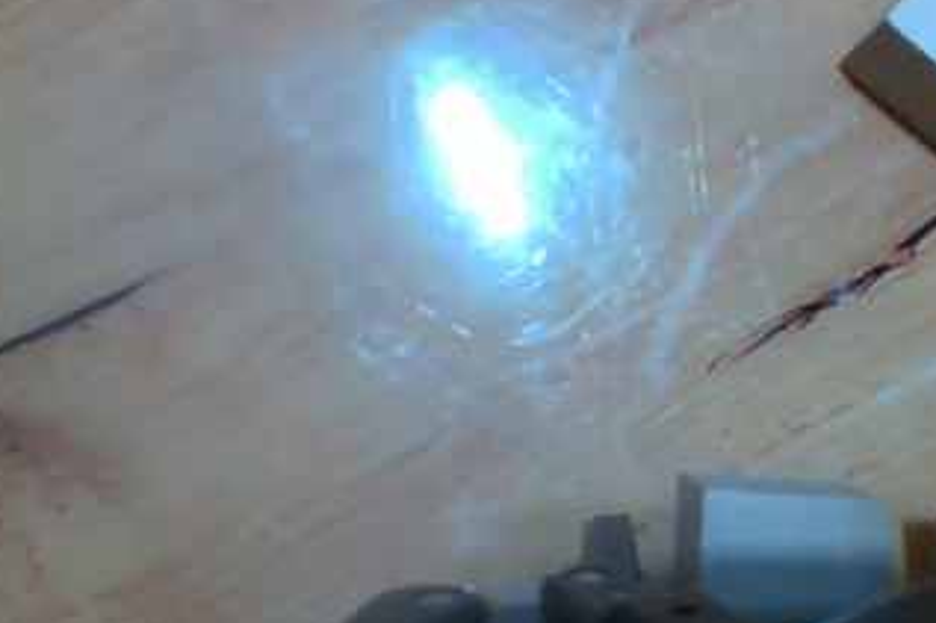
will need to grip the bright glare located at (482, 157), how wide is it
Around 0.014 m
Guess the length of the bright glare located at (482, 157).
Around 0.030 m
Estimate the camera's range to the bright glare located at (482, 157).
Around 0.241 m
